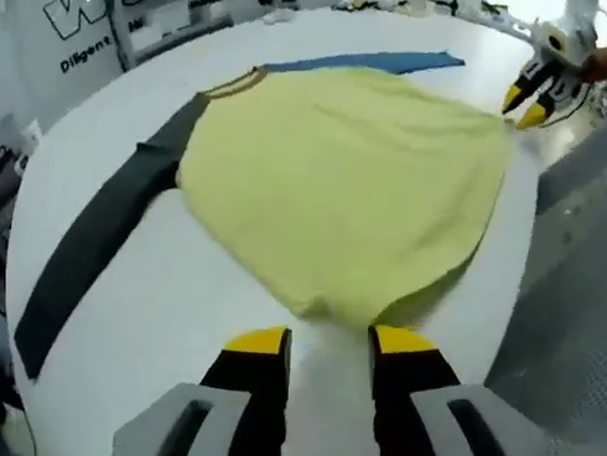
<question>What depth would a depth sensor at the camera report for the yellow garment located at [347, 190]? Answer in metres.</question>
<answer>0.217</answer>
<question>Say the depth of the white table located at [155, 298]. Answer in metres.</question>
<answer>0.178</answer>
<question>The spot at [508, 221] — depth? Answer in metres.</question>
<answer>0.187</answer>
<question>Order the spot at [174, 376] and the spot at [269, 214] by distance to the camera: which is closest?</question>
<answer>spot at [174, 376]</answer>
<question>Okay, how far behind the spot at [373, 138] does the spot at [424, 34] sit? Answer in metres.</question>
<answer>0.370</answer>
